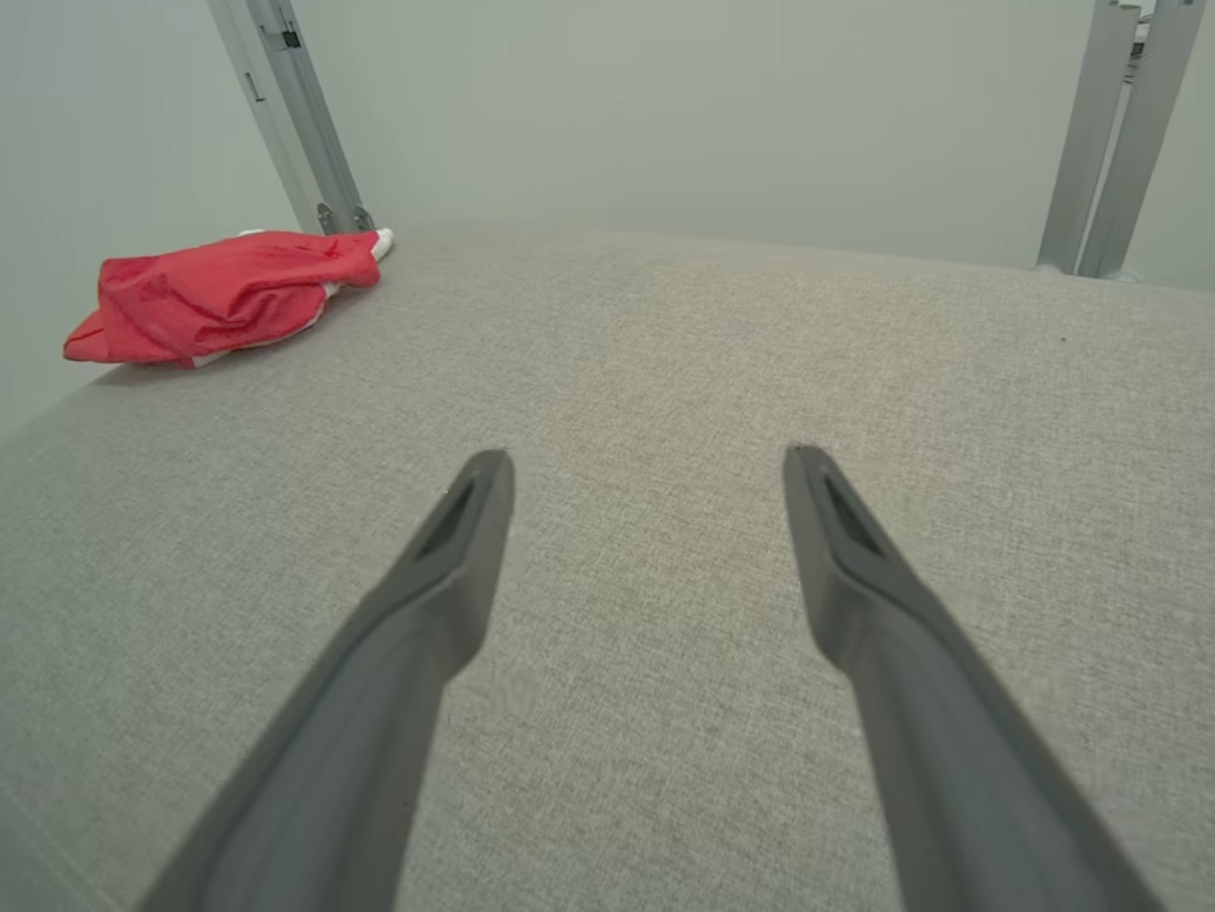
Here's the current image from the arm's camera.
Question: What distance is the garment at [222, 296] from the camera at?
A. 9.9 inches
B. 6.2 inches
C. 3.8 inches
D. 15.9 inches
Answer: D

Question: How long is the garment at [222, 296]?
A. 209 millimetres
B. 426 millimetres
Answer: A

